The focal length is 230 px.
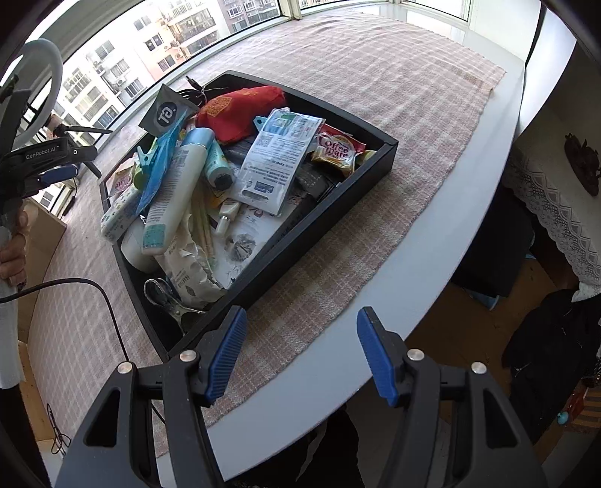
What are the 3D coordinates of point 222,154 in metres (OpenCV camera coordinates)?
(-0.081, -0.099, 0.214)

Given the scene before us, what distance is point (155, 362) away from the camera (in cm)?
21.9

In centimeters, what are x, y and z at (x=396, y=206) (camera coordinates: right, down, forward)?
(10.0, -4.8, 23.1)

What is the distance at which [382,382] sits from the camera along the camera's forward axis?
71 millimetres

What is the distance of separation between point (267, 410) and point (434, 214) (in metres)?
0.27

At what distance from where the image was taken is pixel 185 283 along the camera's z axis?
0.643 ft

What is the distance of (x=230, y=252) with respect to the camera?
20.4cm

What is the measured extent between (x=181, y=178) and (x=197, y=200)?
30mm

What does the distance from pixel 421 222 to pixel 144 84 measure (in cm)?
75.3

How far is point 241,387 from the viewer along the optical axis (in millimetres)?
199

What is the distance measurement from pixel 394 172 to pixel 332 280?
144 mm

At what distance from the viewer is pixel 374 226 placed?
229 mm

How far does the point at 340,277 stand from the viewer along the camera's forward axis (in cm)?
22.0

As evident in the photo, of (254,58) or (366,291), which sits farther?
(254,58)

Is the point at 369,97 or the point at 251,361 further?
the point at 369,97

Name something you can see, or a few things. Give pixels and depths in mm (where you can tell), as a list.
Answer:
- white tube (177,187): 179 mm
- sachet (278,157): 202 mm
- red pouch (240,108): 233 mm
- cable (104,295)
- white table (432,243): 213 mm

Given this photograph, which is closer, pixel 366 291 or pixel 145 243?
pixel 145 243

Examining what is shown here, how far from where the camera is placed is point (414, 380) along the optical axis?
0.06 m
